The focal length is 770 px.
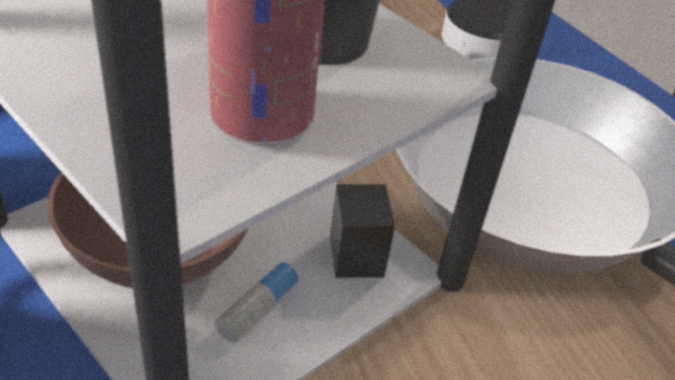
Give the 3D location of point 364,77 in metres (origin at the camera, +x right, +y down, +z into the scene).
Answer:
(0.015, -0.062, 0.430)

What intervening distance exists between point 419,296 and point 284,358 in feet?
0.36

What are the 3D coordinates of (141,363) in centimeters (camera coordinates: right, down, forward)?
(-12.2, 10.8, 46.8)

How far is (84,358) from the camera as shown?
18.68 inches

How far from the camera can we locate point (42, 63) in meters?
0.41

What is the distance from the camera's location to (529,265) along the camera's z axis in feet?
1.83

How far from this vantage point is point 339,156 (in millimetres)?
377

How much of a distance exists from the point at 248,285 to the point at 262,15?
243 millimetres

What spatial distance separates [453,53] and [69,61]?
0.22 metres

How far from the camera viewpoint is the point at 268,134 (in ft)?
1.21

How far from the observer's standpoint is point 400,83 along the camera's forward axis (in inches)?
16.88

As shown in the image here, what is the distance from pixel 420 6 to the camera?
2.769 ft

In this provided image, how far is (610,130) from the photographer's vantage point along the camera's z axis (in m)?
0.68
